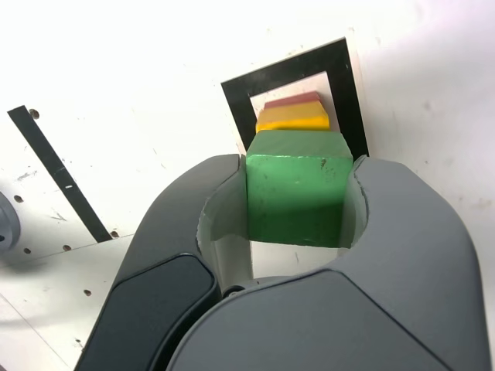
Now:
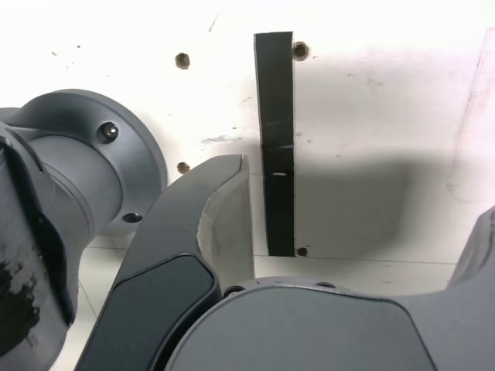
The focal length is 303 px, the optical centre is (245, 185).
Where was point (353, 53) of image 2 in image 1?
[59, 107]
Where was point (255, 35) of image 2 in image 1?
[8, 112]
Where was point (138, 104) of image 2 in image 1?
out of view
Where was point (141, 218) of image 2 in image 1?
[4, 237]
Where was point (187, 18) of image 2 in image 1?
out of view
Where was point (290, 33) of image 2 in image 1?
[23, 106]
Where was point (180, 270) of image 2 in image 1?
on the gripper
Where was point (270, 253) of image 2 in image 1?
[98, 241]
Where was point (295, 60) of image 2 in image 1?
[35, 119]
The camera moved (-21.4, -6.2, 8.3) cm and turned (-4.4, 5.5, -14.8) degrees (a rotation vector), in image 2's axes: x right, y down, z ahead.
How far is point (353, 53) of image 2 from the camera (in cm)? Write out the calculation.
Same point in image 1: (59, 107)
Lens distortion: small
With the camera's turn undone = (59, 107) rotated by (4.4, -5.5, 14.8) degrees = (43, 22)
Disparity in x = 43 - 353 = -310 px
Pixels from centre = 43 - 245 = -202 px
Depth = (focal length · move right - pixels from centre · move ahead) / disparity = (303 · (-21.4) - (-202) · 8.3) / (-310) = (-6484.2 - (-1676.6)) / (-310) = -4807.6 / (-310) = 15.5 cm
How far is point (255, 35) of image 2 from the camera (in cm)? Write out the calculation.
Same point in image 1: (8, 112)
Lens distortion: small
With the camera's turn undone = (8, 112) rotated by (4.4, -5.5, 14.8) degrees = (-17, 10)
Disparity in x = -17 - 255 = -272 px
Pixels from centre = -17 - 245 = -262 px
Depth = (focal length · move right - pixels from centre · move ahead) / disparity = (303 · (-21.4) - (-262) · 8.3) / (-272) = (-6484.2 - (-2174.6)) / (-272) = -4309.6 / (-272) = 15.8 cm
